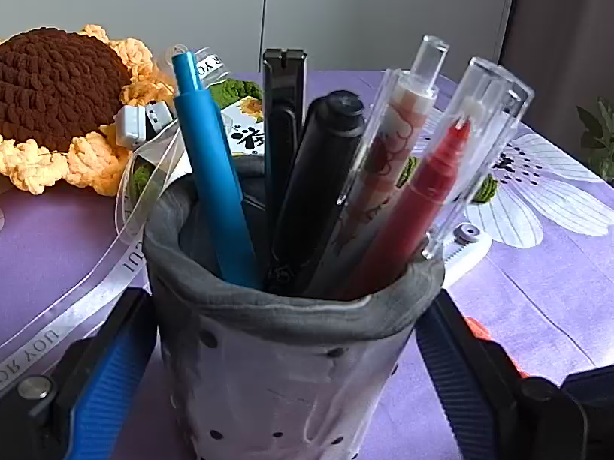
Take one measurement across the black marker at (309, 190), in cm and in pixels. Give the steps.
Physical size ≈ 1.2 cm
Edges: (288, 184), (340, 199)
Apparent size = √((340 - 288)² + (199 - 184)²) = 54 px
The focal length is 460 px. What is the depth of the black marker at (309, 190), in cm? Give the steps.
Depth = focal length · physical size / apparent size = 460 · 1.2 / 54 = 10.2 cm
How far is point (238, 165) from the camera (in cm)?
12.7
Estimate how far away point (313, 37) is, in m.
0.717
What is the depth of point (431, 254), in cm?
10.2
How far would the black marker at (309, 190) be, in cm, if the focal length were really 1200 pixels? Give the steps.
Depth = focal length · physical size / apparent size = 1200 · 1.2 / 54 = 26.7 cm
